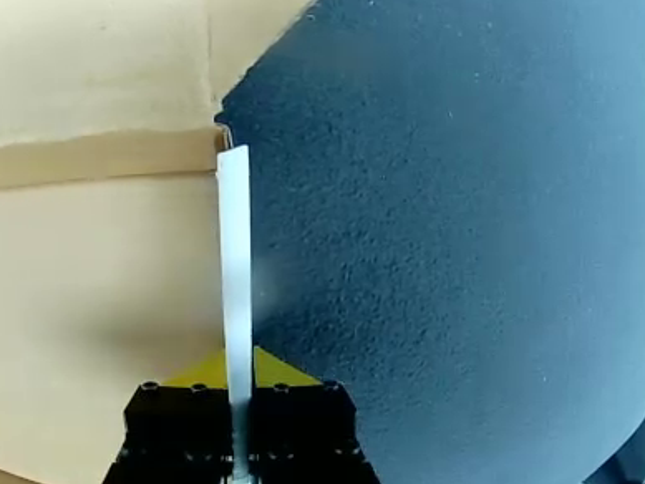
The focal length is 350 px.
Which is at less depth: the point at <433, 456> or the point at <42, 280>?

point at <42, 280>

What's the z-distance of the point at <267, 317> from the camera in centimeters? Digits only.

10.5

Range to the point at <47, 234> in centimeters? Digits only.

8.4

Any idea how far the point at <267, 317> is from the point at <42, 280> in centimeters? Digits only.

7.5

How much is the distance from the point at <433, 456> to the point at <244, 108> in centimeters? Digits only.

15.9

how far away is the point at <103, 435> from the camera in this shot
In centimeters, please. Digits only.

9.6

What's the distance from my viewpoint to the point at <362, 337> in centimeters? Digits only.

11.3

